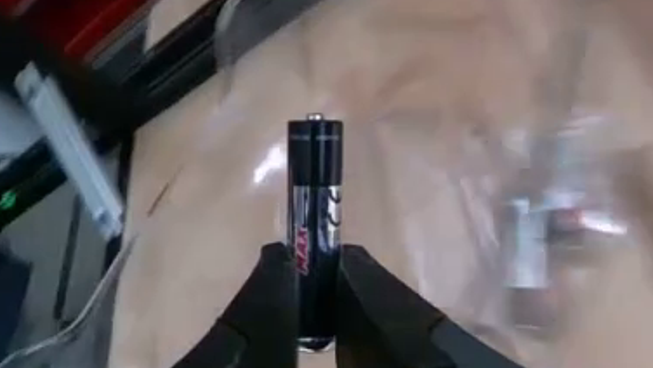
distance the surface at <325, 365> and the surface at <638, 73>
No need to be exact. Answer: 21 centimetres
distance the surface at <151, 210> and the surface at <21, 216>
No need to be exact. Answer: 25 centimetres
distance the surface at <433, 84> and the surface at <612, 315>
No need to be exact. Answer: 15 centimetres
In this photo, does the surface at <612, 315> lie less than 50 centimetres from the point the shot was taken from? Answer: Yes
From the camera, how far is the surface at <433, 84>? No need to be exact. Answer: 31 centimetres
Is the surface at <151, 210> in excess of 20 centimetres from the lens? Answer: Yes
